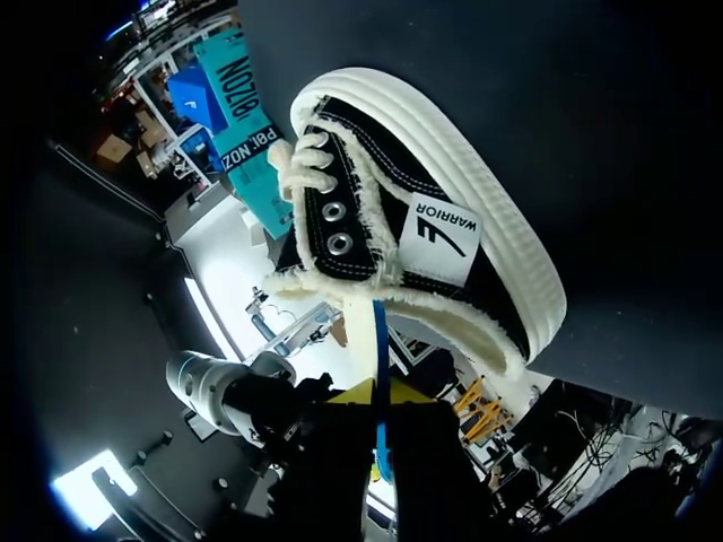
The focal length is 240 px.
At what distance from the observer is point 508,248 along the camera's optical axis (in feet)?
0.335

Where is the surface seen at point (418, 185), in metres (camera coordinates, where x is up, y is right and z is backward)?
(0.049, 0.020, -0.106)

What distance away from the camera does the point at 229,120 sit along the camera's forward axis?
21.84 inches

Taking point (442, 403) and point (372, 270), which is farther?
point (372, 270)

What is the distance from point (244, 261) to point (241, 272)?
0.172 meters

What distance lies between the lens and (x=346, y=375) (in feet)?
9.532

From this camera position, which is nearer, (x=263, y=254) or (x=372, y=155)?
(x=372, y=155)

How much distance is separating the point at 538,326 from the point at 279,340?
1519mm

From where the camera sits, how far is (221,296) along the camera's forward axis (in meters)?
2.945

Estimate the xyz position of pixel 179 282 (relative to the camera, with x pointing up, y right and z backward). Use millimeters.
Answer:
(82, -3062, -2743)

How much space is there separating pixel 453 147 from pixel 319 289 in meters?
0.097

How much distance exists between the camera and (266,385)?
0.217 metres

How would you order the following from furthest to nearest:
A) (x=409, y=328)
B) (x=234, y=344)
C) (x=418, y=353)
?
(x=234, y=344) → (x=418, y=353) → (x=409, y=328)

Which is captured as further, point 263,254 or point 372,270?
point 263,254

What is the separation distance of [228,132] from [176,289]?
362.0 cm

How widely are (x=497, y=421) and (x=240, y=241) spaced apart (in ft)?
14.598

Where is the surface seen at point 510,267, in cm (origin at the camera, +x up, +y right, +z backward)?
(1.0, 6.4, -10.2)

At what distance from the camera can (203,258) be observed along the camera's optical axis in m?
2.910

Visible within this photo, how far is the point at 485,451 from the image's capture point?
2758mm

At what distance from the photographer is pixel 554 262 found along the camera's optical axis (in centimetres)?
10.2

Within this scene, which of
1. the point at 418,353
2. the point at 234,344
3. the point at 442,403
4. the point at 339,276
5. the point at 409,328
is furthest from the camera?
the point at 234,344

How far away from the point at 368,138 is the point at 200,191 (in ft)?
13.130

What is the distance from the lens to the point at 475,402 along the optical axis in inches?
113.70
